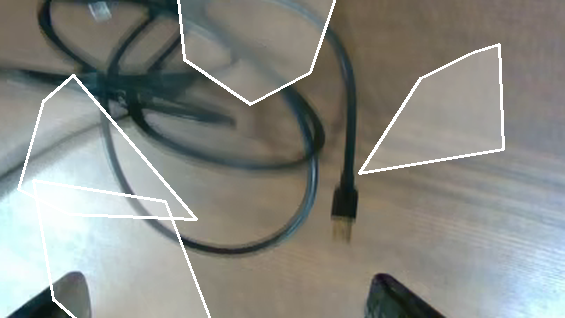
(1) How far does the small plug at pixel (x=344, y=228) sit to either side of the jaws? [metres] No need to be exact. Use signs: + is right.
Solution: 0.07
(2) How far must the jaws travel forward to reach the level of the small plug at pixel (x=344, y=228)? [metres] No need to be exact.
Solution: 0.17
